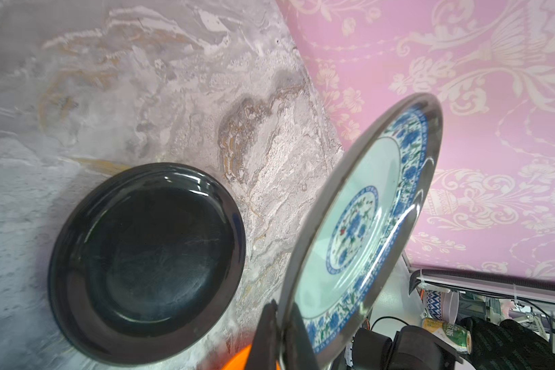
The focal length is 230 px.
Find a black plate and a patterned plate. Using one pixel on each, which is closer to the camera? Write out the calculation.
Black plate: at (148, 259), depth: about 19.4 cm
Patterned plate: at (362, 216), depth: about 14.4 cm
Depths: 14.4 < 19.4
Answer: patterned plate
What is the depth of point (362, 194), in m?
0.134
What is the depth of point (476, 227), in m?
0.512
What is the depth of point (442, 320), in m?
0.713
